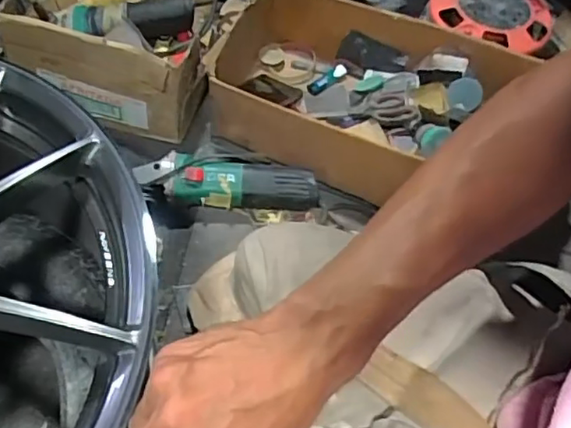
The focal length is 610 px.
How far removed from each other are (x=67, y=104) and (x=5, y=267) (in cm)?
26.4

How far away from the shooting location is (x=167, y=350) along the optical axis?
1.092 ft

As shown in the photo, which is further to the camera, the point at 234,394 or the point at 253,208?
the point at 253,208

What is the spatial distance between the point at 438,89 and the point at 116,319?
2.157 ft

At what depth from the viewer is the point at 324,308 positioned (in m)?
0.34

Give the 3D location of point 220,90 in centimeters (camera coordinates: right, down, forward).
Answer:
(-9.4, -17.9, 86.7)

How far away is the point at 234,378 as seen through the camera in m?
0.32

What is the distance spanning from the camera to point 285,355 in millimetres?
334

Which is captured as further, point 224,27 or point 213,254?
point 224,27

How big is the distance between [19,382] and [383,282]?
55.6 cm

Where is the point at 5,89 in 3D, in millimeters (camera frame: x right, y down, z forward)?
(-257, -114, 534)

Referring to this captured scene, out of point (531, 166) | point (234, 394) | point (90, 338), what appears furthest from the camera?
point (90, 338)

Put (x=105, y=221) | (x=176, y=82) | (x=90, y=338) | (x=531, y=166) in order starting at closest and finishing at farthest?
1. (x=531, y=166)
2. (x=90, y=338)
3. (x=105, y=221)
4. (x=176, y=82)

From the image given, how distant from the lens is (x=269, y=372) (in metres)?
0.33

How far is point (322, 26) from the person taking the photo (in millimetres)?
1003

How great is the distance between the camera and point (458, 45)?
0.94 meters

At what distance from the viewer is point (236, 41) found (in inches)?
39.70

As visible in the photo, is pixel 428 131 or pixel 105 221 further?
pixel 428 131

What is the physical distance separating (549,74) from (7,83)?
440 mm

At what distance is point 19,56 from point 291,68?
44.2 cm

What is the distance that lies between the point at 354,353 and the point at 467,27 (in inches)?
31.96

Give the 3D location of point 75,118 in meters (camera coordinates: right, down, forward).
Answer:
(-0.183, -0.083, 0.513)

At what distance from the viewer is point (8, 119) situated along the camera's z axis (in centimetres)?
54.7
